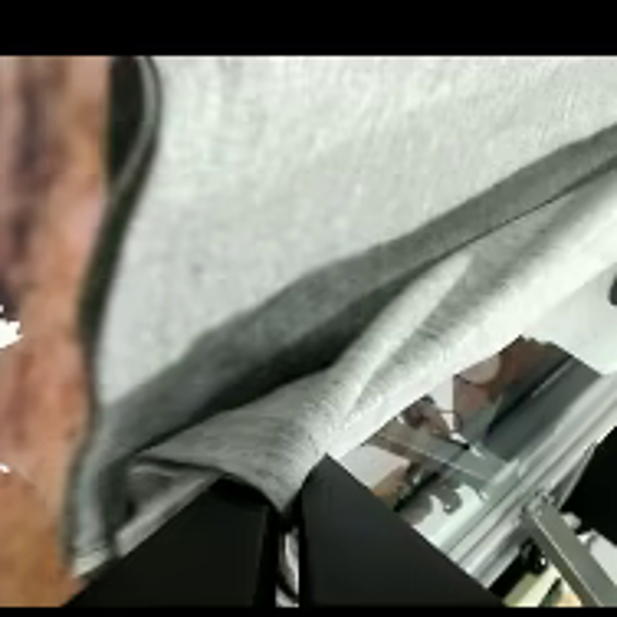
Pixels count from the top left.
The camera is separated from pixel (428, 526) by 54.0cm.
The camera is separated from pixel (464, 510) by 57.6cm.
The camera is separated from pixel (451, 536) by 58.6cm.
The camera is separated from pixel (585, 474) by 79.9cm.
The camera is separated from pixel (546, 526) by 65.9cm.
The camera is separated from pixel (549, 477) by 69.8cm.
